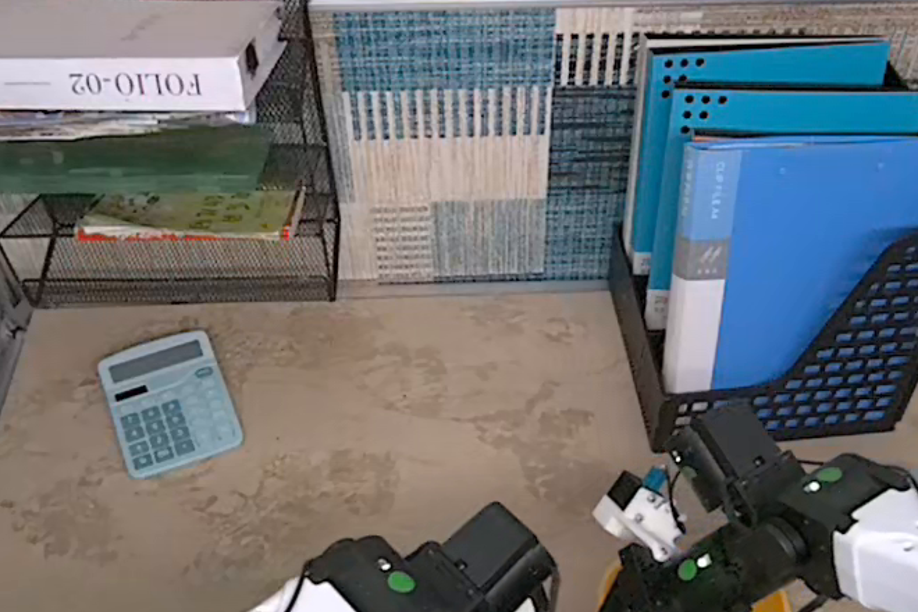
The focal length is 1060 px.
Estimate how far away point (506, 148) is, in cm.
113.5
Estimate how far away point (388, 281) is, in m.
1.26
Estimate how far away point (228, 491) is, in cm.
106.2
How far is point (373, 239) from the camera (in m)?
1.21
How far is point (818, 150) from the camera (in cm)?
91.7
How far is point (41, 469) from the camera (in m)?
1.09
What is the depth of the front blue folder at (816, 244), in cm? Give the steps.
Edges: (816, 135), (816, 352)
Physical size ~ 19.7 cm
Size in pixels = 352 - 135 = 217 px
Distance = focal length * physical size / size in pixels = 1060 * 19.7 / 217 = 96.2 cm
